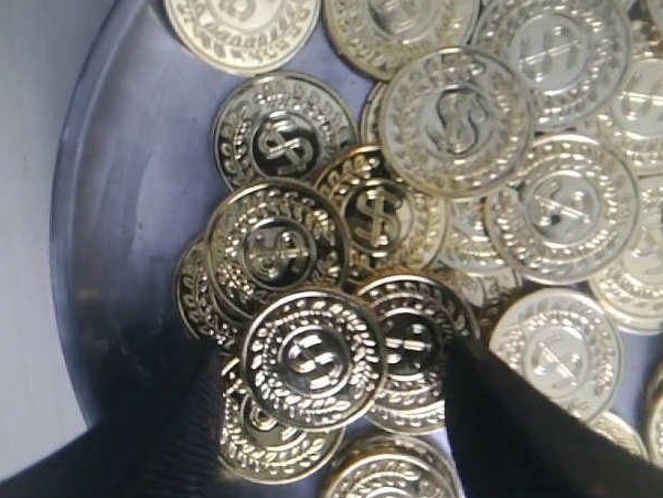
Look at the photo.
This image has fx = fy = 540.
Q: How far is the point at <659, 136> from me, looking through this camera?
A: 12.2 cm
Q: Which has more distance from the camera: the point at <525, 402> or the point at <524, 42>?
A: The point at <524, 42>
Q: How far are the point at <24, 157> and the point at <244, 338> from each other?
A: 6.7 cm
